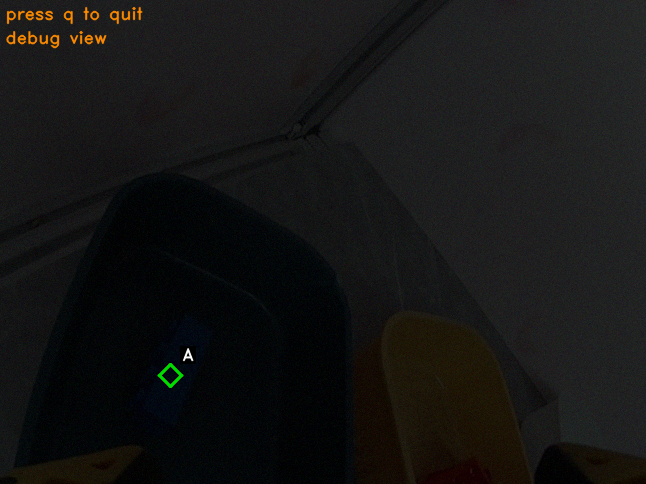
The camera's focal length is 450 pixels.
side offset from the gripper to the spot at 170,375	9.6 centimetres to the left
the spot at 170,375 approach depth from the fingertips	10.2 centimetres
